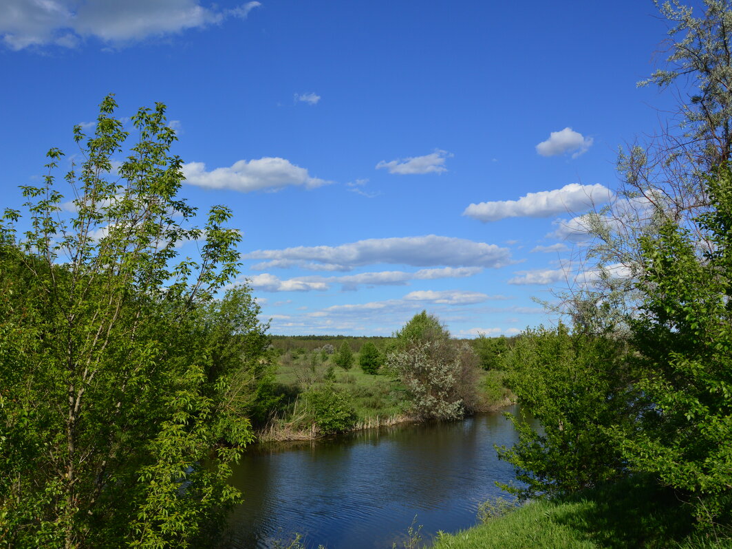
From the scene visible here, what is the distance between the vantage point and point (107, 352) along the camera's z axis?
1060cm

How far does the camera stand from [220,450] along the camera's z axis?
1198 cm

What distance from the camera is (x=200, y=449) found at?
419 inches

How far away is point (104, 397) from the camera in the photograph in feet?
34.9

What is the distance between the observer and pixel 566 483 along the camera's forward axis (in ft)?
54.8

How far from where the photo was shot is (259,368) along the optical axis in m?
40.6

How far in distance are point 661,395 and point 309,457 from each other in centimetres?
3129

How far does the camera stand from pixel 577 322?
57.2 ft

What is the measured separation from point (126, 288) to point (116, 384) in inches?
80.8

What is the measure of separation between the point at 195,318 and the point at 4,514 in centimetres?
647

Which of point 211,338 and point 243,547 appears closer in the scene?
point 243,547

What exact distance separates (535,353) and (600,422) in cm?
519

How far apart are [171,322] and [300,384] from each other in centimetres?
3808

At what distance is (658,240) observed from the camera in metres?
8.89

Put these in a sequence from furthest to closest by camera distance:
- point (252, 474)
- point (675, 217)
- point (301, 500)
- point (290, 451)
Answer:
point (290, 451), point (252, 474), point (301, 500), point (675, 217)

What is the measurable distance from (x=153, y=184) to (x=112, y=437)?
577cm

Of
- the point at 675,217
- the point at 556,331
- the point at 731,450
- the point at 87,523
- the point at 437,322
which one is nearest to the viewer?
the point at 731,450

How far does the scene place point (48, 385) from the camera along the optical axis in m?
9.93

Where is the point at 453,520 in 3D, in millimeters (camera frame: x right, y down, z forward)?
(3954, 11183, 22968)

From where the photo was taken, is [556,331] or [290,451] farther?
[290,451]

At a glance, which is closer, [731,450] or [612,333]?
[731,450]

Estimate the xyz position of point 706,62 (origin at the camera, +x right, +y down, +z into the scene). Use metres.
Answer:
(9.95, -6.17, 14.78)

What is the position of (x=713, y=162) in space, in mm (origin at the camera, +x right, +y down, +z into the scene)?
(9474, -3044, 13798)
